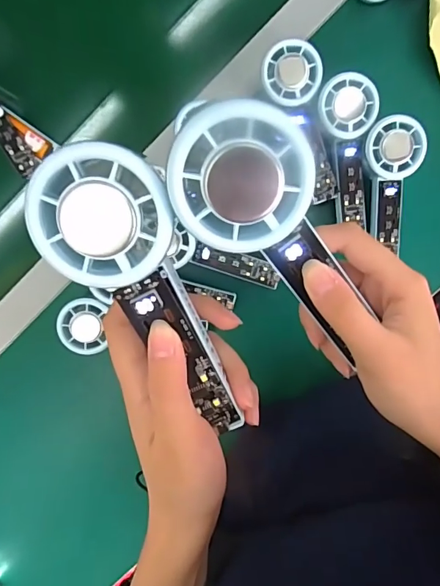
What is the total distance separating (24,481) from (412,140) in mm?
621

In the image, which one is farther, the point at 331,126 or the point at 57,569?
the point at 57,569

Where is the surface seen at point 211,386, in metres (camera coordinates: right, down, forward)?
(-0.004, 0.049, 0.227)

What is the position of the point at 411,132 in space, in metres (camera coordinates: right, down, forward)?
(0.185, -0.153, 0.421)

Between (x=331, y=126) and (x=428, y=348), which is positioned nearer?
(x=428, y=348)

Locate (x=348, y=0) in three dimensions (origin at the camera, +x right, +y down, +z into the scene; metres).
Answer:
(0.136, -0.304, 0.471)

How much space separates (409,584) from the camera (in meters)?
0.219

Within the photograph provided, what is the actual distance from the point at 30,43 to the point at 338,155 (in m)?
0.507

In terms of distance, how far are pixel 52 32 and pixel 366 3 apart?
46.4 centimetres

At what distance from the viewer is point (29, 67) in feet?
2.287

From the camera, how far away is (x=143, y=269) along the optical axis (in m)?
0.195

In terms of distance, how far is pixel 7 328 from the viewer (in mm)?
543

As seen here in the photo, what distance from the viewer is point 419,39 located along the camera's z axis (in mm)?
467

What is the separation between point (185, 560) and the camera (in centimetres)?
23.4

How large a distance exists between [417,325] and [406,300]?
1.3 cm

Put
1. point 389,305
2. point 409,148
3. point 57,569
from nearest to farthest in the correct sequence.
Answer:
point 389,305 → point 409,148 → point 57,569

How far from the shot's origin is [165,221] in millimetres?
189

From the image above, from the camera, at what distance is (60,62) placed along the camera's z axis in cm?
72.5

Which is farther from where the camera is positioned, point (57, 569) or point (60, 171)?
point (57, 569)

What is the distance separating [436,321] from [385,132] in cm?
26.3

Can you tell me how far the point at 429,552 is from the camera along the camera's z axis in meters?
0.236

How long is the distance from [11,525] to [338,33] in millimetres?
714

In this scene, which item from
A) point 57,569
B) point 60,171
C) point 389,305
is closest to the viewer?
point 60,171
